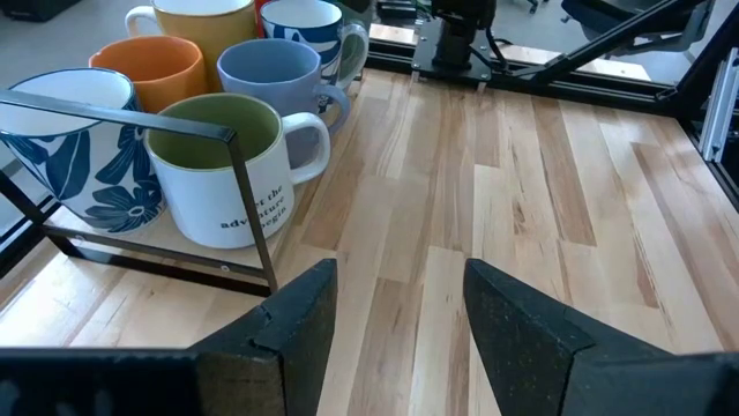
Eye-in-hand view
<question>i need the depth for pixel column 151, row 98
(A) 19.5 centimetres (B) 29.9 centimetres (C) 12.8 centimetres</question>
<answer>B</answer>
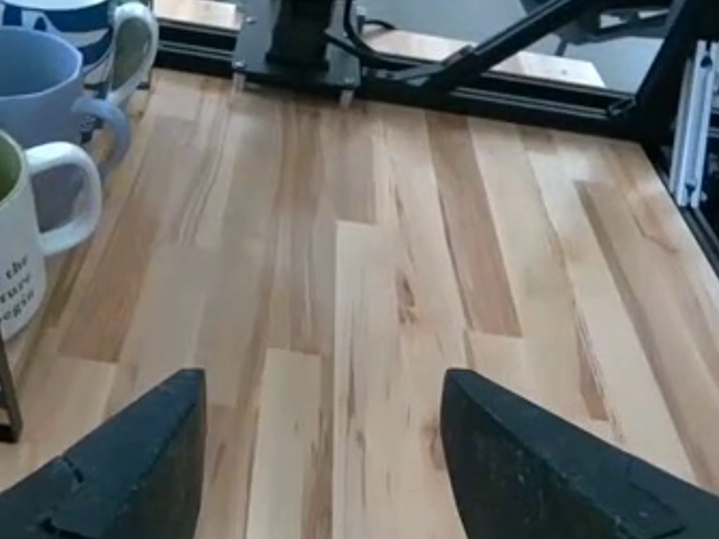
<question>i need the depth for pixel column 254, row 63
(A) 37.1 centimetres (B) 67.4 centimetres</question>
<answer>B</answer>
